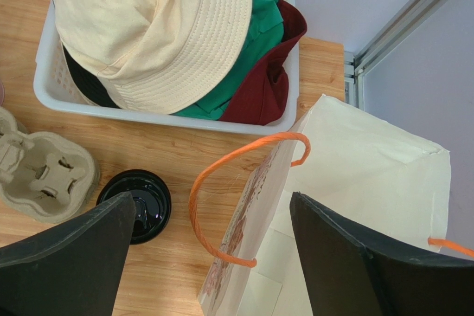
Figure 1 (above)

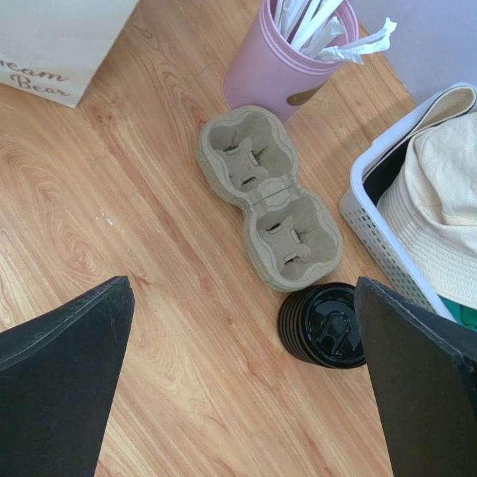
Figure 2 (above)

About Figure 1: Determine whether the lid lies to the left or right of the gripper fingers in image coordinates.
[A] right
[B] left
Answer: B
